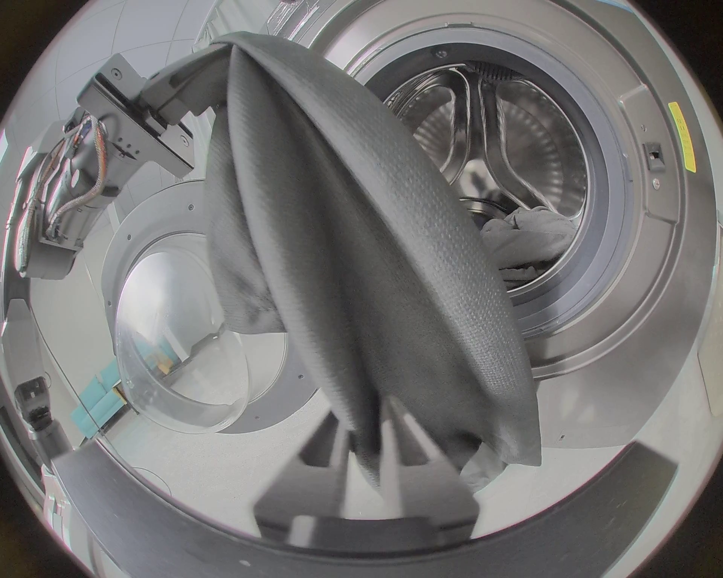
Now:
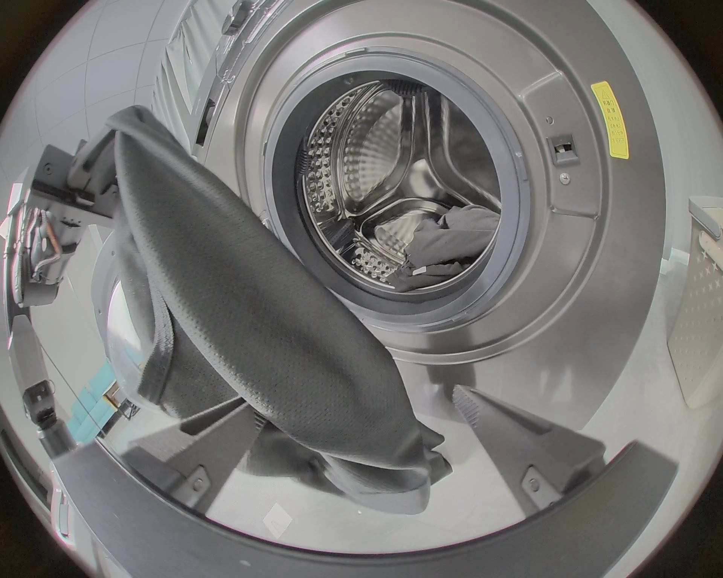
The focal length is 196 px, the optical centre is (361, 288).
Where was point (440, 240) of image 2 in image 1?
[515, 241]
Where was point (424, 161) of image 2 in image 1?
[477, 161]
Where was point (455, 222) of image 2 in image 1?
[525, 224]
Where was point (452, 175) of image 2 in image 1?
[509, 176]
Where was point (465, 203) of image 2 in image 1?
[520, 207]
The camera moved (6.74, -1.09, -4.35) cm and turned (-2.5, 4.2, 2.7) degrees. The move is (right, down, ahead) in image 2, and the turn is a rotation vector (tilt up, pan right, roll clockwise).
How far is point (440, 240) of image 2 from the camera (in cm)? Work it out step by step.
Match in image 1: (515, 241)
Lens distortion: too large to triangulate
Depth ≈ 26.7 cm
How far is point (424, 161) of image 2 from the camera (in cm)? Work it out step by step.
Match in image 1: (477, 161)
Lens distortion: too large to triangulate
Depth ≈ 36.0 cm
